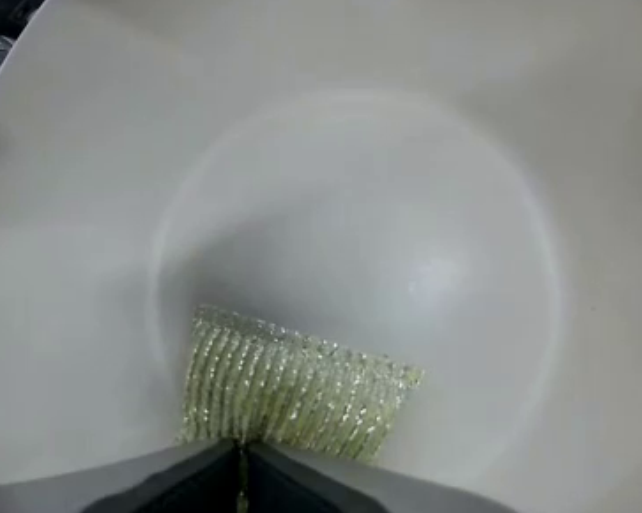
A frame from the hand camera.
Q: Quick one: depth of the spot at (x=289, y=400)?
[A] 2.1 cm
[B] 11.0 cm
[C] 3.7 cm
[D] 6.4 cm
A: [B]
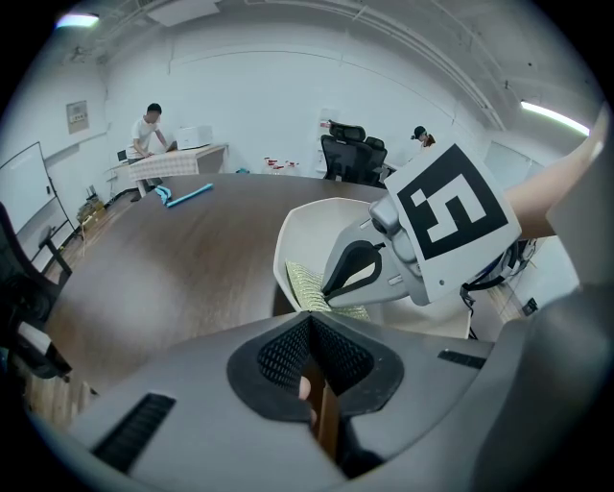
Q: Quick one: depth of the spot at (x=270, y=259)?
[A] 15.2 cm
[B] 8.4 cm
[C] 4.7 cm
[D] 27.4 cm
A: [D]
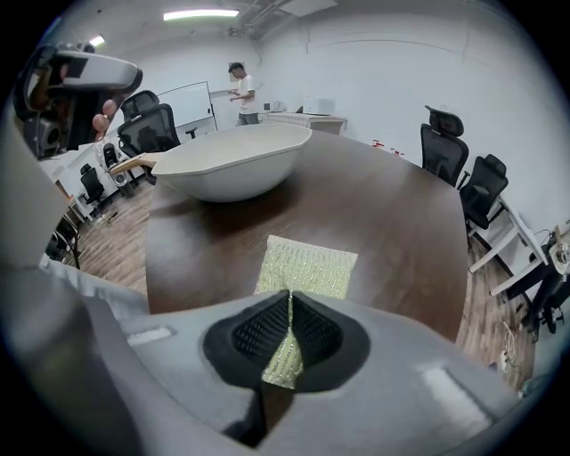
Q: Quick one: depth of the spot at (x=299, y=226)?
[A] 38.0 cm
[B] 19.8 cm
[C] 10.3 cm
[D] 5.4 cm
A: [B]
